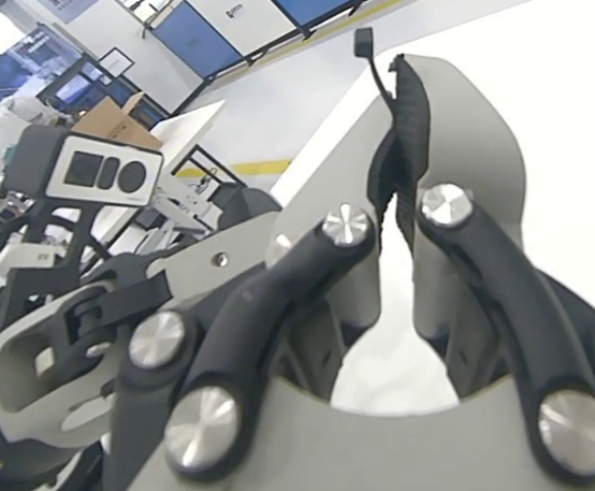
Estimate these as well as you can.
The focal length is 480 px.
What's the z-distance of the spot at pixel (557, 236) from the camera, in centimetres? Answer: 28.6
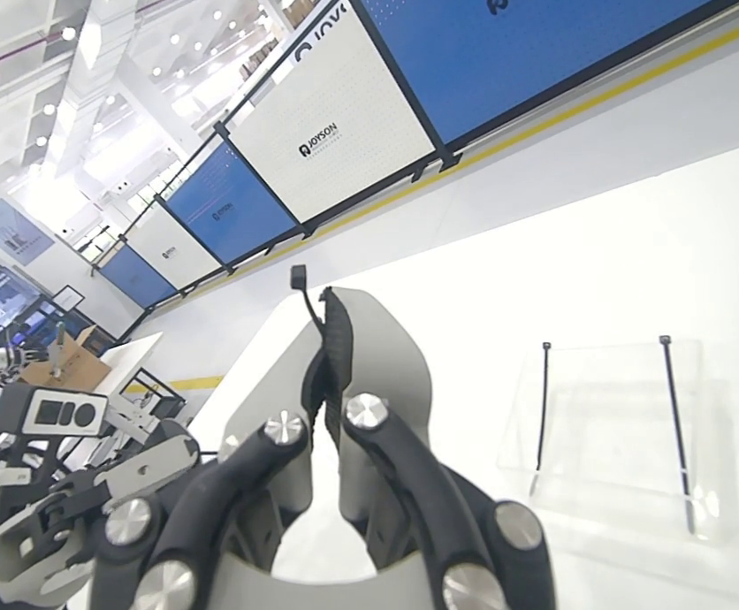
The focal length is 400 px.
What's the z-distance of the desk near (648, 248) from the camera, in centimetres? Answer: 34.2
